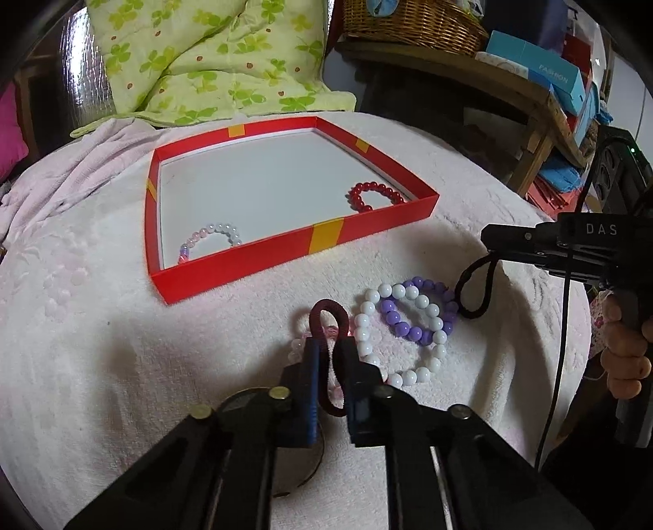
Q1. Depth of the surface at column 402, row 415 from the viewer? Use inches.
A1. Approximately 2.6 in

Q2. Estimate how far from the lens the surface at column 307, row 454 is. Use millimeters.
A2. Approximately 107 mm

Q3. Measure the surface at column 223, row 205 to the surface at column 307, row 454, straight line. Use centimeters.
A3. Approximately 21.5 cm

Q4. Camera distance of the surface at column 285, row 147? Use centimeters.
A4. Approximately 31.4 cm

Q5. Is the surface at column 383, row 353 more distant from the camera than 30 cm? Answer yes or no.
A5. No

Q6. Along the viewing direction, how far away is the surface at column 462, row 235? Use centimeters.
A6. Approximately 24.6 cm

